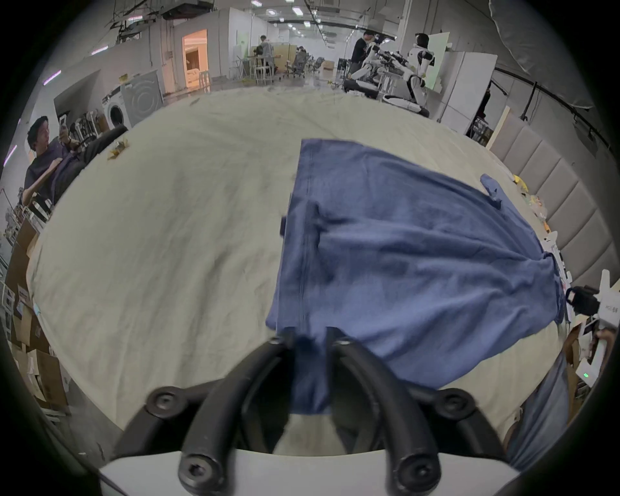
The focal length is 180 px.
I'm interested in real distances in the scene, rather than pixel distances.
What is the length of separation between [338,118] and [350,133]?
3.96 inches

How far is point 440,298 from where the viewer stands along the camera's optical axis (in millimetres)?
154

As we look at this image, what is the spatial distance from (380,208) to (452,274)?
120 mm

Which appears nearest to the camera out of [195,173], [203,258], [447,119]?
[203,258]

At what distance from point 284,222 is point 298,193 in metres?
0.046

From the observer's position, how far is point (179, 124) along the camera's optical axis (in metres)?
0.359

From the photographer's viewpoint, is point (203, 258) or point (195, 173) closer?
point (203, 258)

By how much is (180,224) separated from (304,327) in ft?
0.565

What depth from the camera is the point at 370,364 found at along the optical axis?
74 millimetres

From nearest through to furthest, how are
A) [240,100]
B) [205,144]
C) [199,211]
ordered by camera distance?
1. [199,211]
2. [205,144]
3. [240,100]

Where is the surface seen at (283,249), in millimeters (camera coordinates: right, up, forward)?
(-25, -1, 166)

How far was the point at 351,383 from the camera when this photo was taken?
0.231ft

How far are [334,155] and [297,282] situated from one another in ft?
0.723

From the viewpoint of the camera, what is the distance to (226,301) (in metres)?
0.138

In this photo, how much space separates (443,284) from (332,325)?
5.19 inches

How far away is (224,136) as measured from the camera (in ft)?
0.959

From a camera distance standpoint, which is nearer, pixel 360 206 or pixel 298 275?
pixel 298 275

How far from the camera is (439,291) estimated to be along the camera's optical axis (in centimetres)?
16.0

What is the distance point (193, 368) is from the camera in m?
0.104

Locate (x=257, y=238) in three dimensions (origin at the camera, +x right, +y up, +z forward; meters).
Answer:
(-0.051, 0.009, 0.172)

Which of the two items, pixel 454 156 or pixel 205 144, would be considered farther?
pixel 454 156

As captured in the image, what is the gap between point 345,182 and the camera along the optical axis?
0.781 ft

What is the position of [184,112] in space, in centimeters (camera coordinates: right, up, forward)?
(-45.0, 49.0, 43.5)
